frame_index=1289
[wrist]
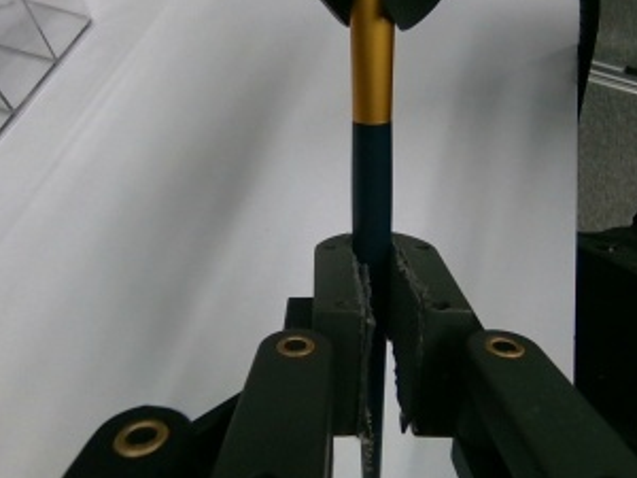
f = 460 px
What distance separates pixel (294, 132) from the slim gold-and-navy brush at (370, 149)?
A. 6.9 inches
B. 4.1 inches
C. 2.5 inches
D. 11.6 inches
A
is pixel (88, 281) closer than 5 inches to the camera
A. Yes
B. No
B
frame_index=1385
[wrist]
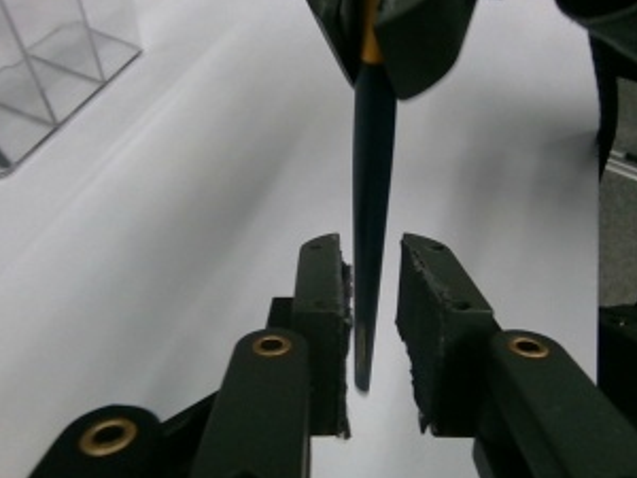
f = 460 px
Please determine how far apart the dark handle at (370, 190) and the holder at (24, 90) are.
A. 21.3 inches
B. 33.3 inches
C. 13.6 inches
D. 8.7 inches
D
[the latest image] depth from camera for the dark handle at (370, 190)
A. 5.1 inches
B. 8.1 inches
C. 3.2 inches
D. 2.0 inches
C
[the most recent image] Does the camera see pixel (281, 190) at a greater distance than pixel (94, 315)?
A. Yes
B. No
A
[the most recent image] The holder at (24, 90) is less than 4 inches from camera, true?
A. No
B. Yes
A
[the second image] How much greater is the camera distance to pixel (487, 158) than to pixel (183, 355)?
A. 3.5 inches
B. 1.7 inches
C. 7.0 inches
A
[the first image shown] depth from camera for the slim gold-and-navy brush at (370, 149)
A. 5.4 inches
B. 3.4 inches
B
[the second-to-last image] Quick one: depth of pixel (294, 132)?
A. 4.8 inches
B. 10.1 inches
B
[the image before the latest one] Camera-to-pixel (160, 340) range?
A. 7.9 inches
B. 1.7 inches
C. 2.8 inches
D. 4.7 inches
A
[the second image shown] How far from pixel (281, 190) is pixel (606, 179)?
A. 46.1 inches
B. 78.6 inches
A
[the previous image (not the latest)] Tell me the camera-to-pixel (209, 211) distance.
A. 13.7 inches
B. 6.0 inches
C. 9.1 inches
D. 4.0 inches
C
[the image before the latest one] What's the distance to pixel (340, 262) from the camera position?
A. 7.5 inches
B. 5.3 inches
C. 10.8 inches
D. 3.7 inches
D
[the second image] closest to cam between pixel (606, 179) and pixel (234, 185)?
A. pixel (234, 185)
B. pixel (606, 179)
A
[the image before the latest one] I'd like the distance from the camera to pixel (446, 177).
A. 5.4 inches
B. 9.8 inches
B
